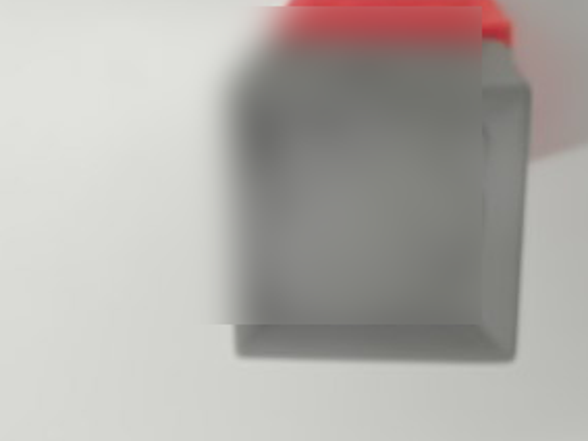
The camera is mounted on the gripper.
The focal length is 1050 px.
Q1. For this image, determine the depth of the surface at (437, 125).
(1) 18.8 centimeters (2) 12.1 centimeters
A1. 1

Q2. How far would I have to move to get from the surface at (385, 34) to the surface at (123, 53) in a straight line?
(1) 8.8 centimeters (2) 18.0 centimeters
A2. 1

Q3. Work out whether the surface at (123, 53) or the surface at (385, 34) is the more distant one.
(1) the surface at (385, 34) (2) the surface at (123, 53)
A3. 2

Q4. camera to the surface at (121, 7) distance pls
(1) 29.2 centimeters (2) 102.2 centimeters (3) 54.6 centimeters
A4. 1

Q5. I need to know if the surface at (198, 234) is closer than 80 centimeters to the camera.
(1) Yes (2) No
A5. 1

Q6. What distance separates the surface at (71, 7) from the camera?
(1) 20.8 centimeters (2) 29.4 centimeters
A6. 2

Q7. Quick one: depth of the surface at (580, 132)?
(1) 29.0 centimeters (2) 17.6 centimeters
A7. 1

